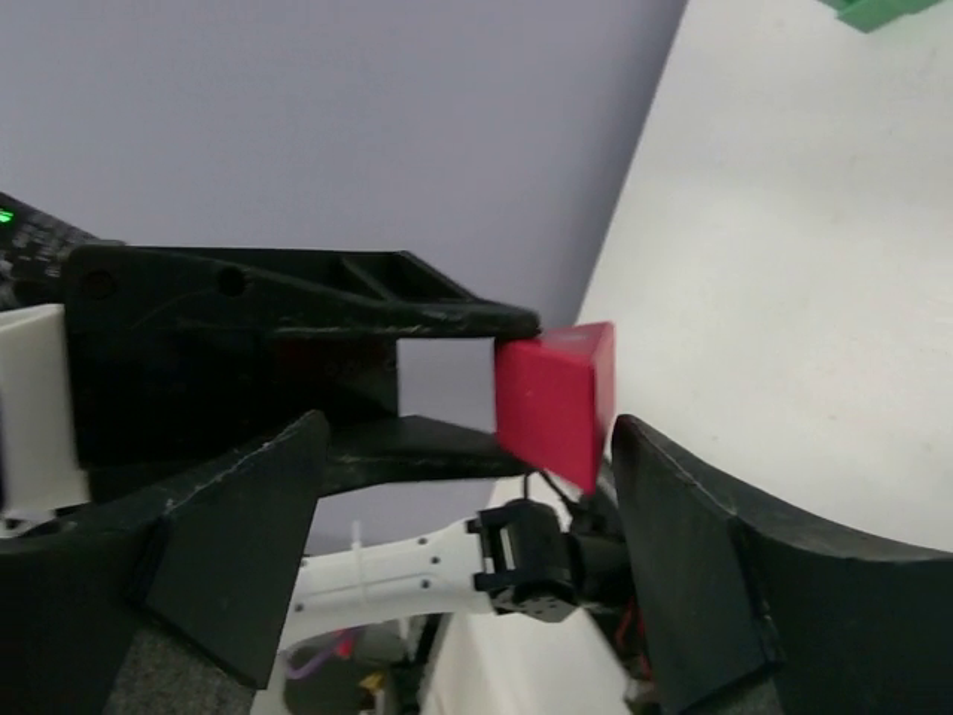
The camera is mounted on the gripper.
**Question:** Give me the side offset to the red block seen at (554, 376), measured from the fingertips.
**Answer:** Right: 2.0 cm

